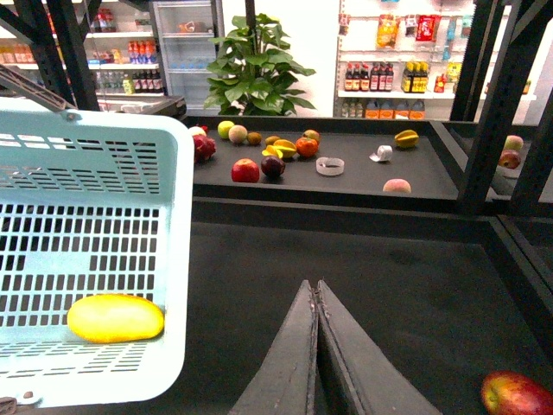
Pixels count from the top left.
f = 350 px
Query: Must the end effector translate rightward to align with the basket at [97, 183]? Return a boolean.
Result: false
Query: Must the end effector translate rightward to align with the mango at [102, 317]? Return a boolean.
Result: false
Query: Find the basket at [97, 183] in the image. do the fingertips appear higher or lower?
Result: The fingertips are lower in the image.
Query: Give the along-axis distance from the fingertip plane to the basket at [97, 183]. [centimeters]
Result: I'd say 34.5 cm.
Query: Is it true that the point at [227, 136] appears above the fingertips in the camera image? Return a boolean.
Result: True.
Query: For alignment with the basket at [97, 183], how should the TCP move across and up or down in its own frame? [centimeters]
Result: Go 25.3 cm left and 13.0 cm down.
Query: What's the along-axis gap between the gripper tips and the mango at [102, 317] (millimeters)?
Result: 218 mm more.
